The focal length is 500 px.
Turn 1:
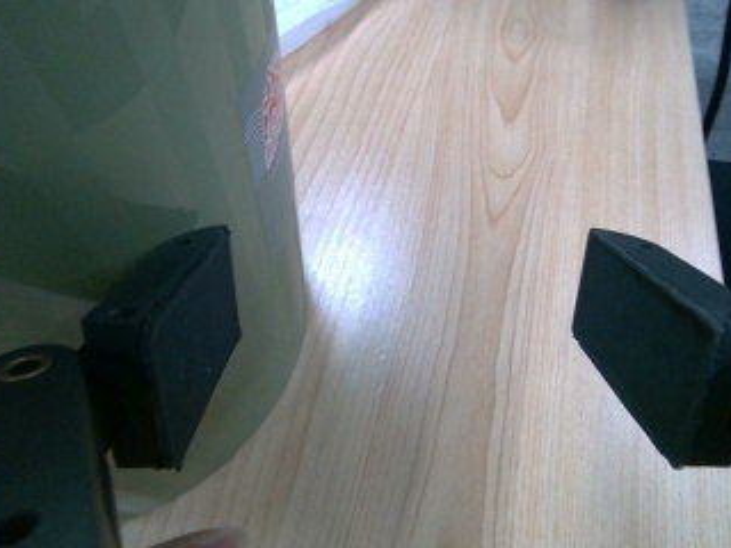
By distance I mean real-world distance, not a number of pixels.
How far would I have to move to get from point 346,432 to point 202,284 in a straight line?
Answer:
11.2cm
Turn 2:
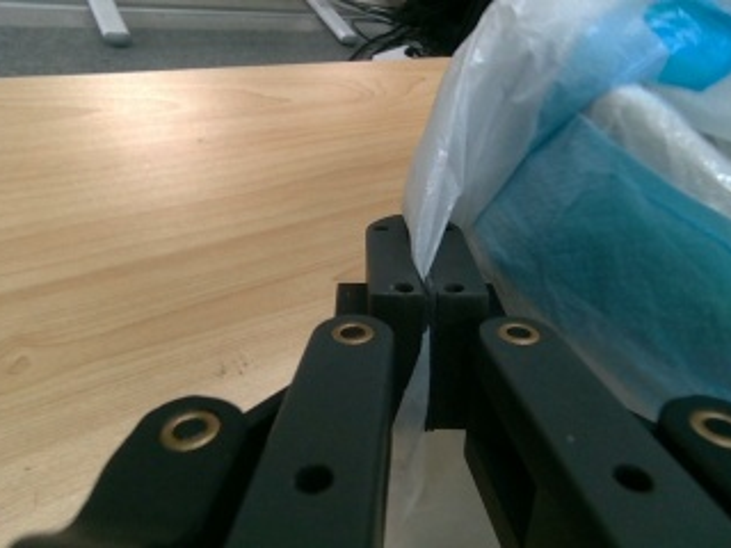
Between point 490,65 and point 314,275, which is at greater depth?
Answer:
point 314,275
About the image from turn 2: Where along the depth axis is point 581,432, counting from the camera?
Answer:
5.6cm
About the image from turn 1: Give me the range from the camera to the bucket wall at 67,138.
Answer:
8.8cm
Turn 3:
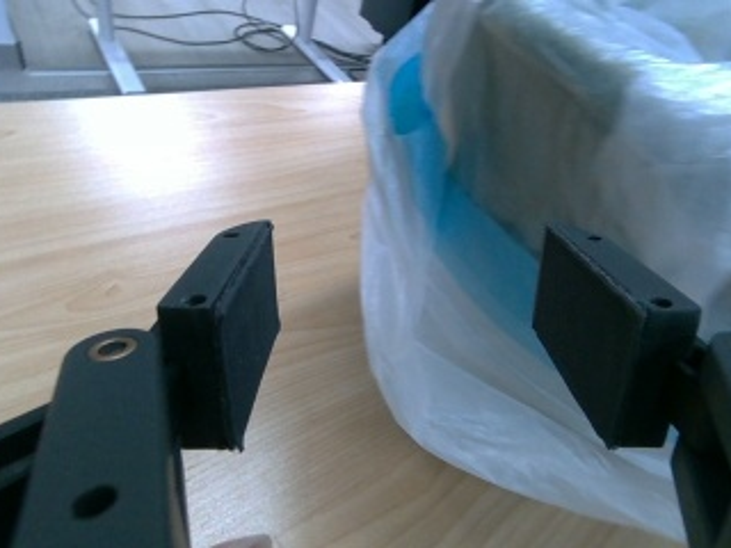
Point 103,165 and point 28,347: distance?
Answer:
15.2cm
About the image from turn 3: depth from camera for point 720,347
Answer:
7.1cm
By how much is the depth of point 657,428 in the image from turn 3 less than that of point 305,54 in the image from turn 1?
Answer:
23.2cm
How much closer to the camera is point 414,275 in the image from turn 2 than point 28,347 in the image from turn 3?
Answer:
14.8cm
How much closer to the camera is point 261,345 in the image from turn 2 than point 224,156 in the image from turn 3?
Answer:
13.3cm
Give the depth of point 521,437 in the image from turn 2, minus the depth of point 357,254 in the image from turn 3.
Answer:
-28.3cm
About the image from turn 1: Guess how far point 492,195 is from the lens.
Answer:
24.0cm
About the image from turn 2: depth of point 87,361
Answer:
22.3cm
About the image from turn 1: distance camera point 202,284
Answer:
8.9cm
